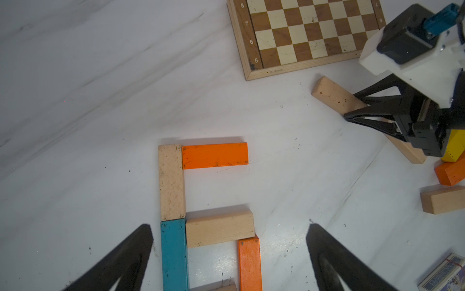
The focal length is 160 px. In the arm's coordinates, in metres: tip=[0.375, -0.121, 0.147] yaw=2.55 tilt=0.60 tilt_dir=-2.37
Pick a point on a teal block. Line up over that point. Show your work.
Teal block: at (172, 227)
Where the gripper would land: (217, 192)
Gap right in the picture: about -0.057 m
Gap up in the picture: about -0.037 m
Picture right, in the arm's axes = (cos(yaw), sin(yaw)) = (cos(2.55), sin(2.55)) = (-0.830, 0.558)
Picture up, in the arm's axes = (-sin(yaw), cos(yaw)) = (-0.558, -0.830)
Move = gap right * picture right + gap up * picture up = -0.057 * (-0.830, 0.558) + (-0.037) * (-0.558, -0.830) = (0.068, -0.001) m
Target = tip + move = (0.375, -0.121) + (0.068, -0.001) = (0.443, -0.122) m
Distance to move = sqrt(0.068^2 + (-0.001)^2) = 0.068 m
Lined up before moving (within 0.02 m)? 0.068 >= 0.02, so no
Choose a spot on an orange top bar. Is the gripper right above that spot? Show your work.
Orange top bar: at (207, 156)
Where the gripper would land: (217, 192)
Gap right in the picture: about -0.014 m
Gap up in the picture: about 0.046 m
Picture right, in the arm's axes = (cos(yaw), sin(yaw)) = (cos(2.55), sin(2.55)) = (-0.830, 0.558)
Picture up, in the arm's axes = (-sin(yaw), cos(yaw)) = (-0.558, -0.830)
Move = gap right * picture right + gap up * picture up = -0.014 * (-0.830, 0.558) + 0.046 * (-0.558, -0.830) = (-0.014, -0.046) m
Target = tip + move = (0.375, -0.121) + (-0.014, -0.046) = (0.361, -0.167) m
Distance to move = sqrt((-0.014)^2 + (-0.046)^2) = 0.048 m
Lined up (within 0.02 m)? 0.048 >= 0.02, so no
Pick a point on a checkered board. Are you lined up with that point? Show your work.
Checkered board: at (293, 34)
Where the gripper would land: (217, 192)
Gap right in the picture: about 0.107 m
Gap up in the picture: about 0.209 m
Picture right, in the arm's axes = (cos(yaw), sin(yaw)) = (cos(2.55), sin(2.55)) = (-0.830, 0.558)
Picture up, in the arm's axes = (-sin(yaw), cos(yaw)) = (-0.558, -0.830)
Move = gap right * picture right + gap up * picture up = 0.107 * (-0.830, 0.558) + 0.209 * (-0.558, -0.830) = (-0.205, -0.114) m
Target = tip + move = (0.375, -0.121) + (-0.205, -0.114) = (0.170, -0.235) m
Distance to move = sqrt((-0.205)^2 + (-0.114)^2) = 0.235 m
Lined up (within 0.02 m)? 0.235 >= 0.02, so no
